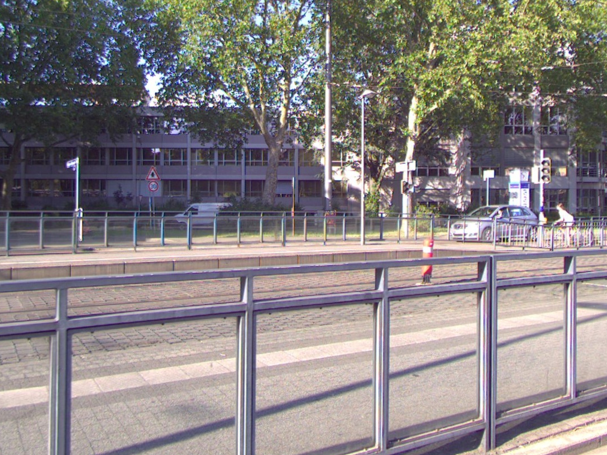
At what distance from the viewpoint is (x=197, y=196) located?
5131 centimetres

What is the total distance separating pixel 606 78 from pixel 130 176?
4154 cm

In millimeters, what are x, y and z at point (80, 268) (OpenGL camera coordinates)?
(-4174, -749, -10149)

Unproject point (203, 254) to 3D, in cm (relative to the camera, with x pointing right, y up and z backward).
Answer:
(-213, -54, -1166)

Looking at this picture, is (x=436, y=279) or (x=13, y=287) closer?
(x=13, y=287)

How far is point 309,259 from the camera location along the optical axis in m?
13.0

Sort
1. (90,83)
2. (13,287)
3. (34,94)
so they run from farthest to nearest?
(90,83)
(34,94)
(13,287)

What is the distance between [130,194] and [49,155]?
353 inches

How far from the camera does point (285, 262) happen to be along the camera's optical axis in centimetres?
1256

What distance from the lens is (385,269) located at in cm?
1218

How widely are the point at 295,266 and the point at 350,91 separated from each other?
31571 mm

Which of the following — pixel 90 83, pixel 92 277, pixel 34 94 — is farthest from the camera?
pixel 90 83

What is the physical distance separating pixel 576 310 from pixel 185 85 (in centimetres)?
2613

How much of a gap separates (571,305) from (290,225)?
83.5ft

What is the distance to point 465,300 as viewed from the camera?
869 centimetres

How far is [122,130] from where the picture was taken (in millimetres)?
54340

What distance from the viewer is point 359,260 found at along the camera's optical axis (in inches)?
534

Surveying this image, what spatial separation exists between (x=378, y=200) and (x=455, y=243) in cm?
4143

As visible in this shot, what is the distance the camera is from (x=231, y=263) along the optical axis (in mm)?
11859

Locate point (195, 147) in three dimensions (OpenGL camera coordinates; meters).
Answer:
(-11.84, 8.49, -59.44)

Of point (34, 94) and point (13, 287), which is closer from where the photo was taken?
point (13, 287)

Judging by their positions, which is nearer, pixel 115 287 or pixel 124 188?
pixel 115 287

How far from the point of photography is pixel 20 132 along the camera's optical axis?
156 ft
